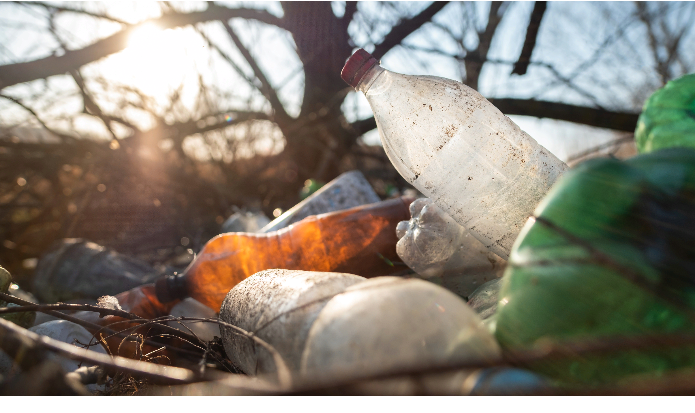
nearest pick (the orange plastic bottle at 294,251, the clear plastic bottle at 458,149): clear plastic bottle
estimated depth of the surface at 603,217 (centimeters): 19.4
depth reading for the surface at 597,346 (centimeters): 18.6
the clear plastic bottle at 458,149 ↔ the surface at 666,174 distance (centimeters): 18.1
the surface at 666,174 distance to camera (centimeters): 19.4
